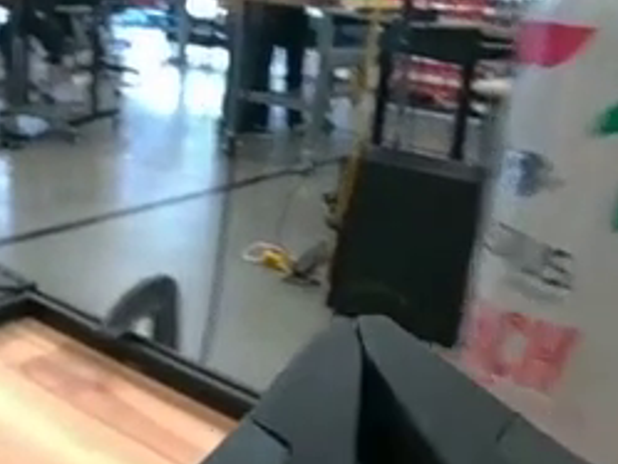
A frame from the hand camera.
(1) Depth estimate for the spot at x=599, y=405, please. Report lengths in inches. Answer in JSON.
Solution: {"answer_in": 5.9}
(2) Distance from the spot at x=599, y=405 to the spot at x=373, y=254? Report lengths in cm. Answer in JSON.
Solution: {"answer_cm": 243.5}
